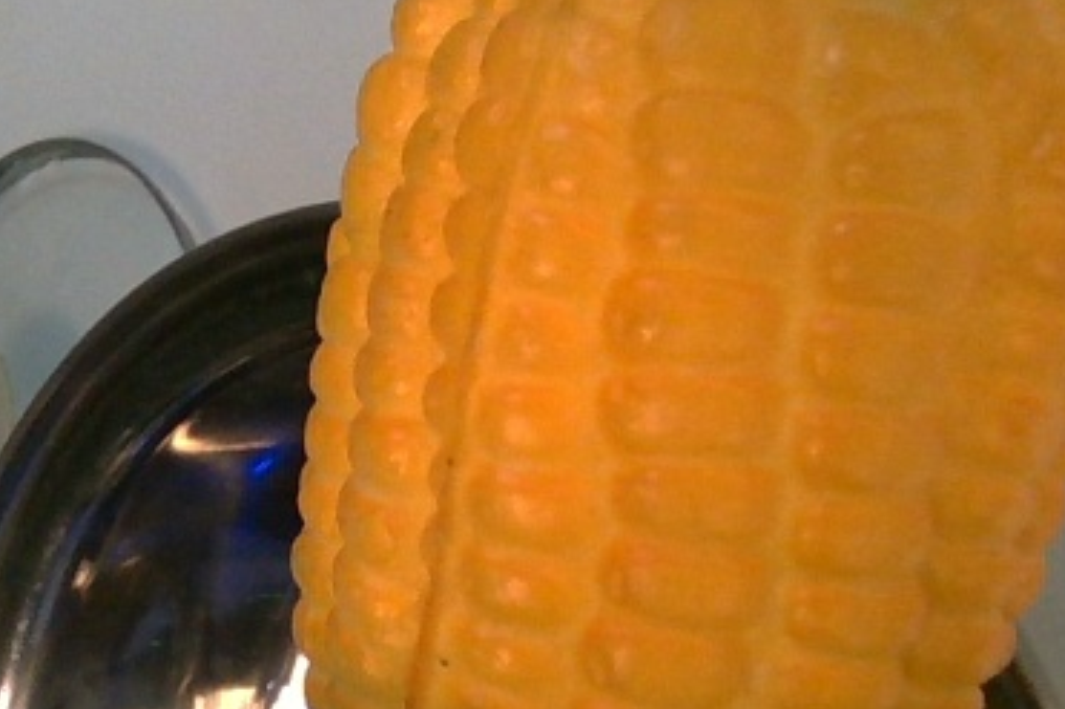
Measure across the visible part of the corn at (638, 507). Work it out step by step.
True size ≈ 4.6 cm
Endpoints: (308, 459), (1046, 568)
Apparent size = √((1046 − 308)² + (568 − 459)²) = 746 px
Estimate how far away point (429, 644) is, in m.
0.066
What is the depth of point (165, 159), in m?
0.424
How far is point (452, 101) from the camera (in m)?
0.071
